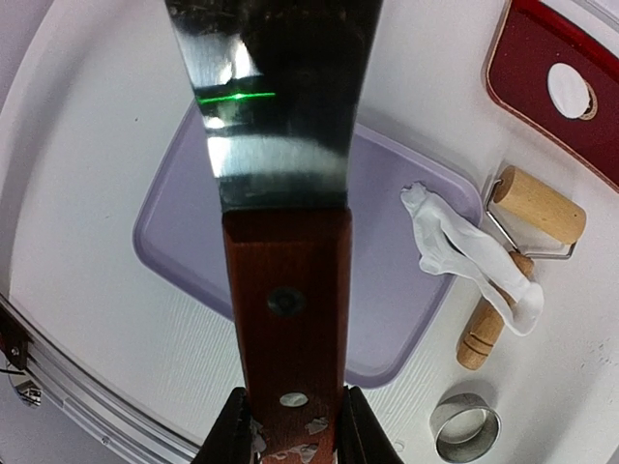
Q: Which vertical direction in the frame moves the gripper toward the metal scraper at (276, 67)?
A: Up.
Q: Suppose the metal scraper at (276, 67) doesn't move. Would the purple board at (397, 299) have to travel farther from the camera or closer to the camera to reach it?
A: Closer.
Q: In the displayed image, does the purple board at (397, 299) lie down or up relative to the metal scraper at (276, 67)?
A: Down.
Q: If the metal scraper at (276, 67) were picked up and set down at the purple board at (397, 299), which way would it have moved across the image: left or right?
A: Right.
